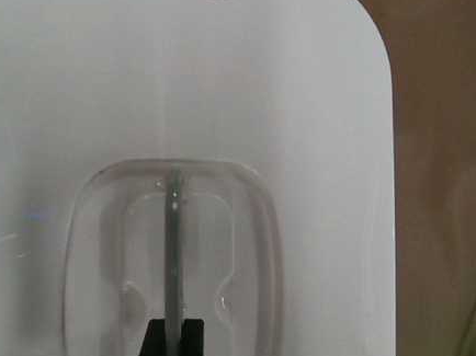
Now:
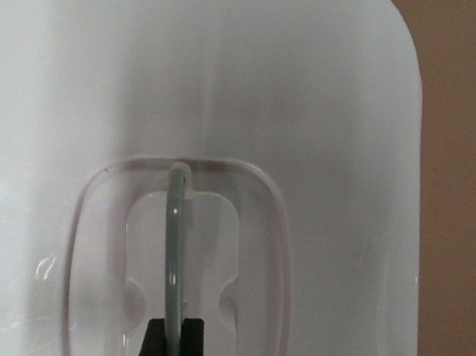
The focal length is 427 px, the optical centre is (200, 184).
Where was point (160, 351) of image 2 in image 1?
on the gripper
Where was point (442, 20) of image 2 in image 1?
out of view
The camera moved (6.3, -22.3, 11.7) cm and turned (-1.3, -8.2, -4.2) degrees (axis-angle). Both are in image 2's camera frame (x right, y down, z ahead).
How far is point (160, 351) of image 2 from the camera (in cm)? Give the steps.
In image 1: it moves with the camera, so can't triangulate
Depth ~ 13.8 cm
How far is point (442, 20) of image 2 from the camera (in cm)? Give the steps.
In image 1: out of view, so can't triangulate
Depth ~ 38.5 cm
